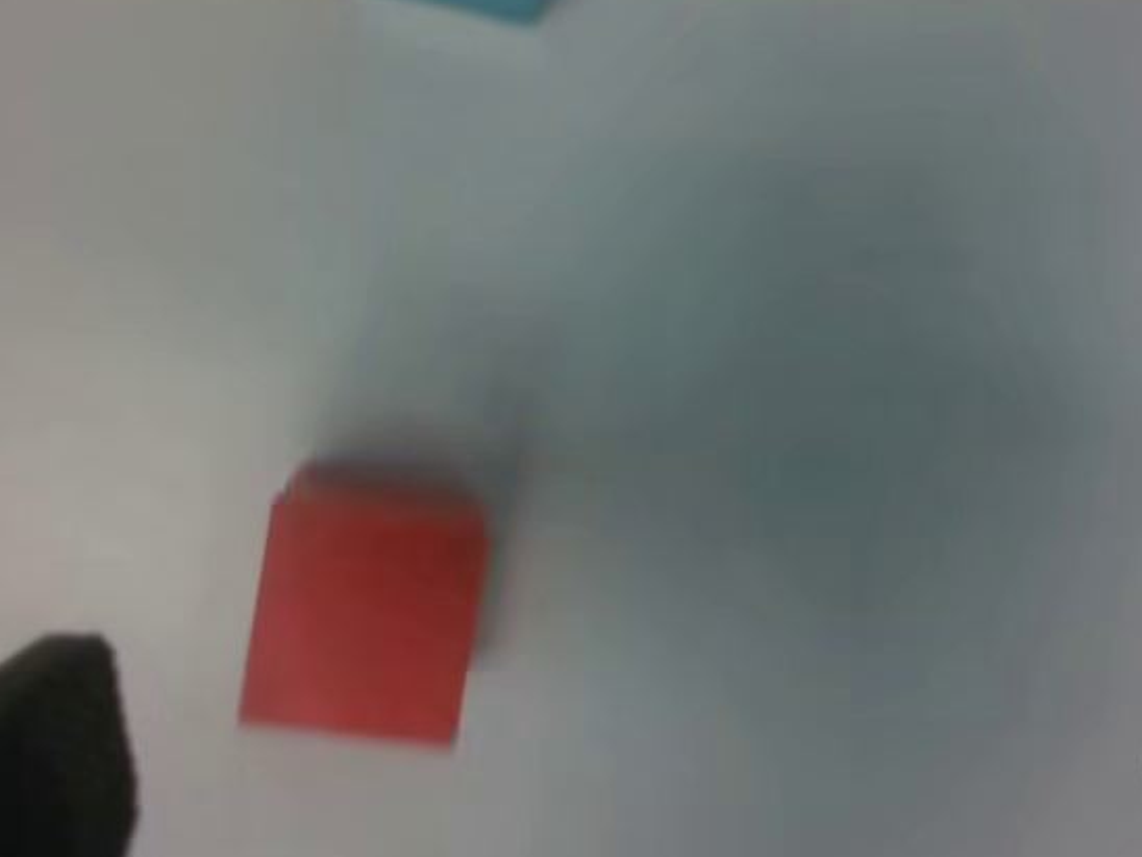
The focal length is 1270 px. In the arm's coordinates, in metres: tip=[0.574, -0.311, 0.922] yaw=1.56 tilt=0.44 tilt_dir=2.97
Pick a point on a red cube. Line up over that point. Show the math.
Red cube: at (365, 614)
Where the gripper would land: (519, 538)
Gap right in the image ~ -0.030 m
Gap up in the image ~ -0.009 m
Image right, in the arm's axes = (cos(yaw), sin(yaw)) = (cos(1.56), sin(1.56)) = (0.011, 1.000)
Image up, in the arm's axes = (-sin(yaw), cos(yaw)) = (-1.000, 0.011)
Move = gap right * image right + gap up * image up = -0.030 * (0.011, 1.000) + (-0.009) * (-1.000, 0.011) = (0.009, -0.030) m
Goal = tip + move = (0.574, -0.311) + (0.009, -0.030) = (0.583, -0.341) m
Length of the move = sqrt(0.009**2 + (-0.030)**2) = 0.031 m
Lined up before the move (within 0.02 m)? 0.031 >= 0.02, so no
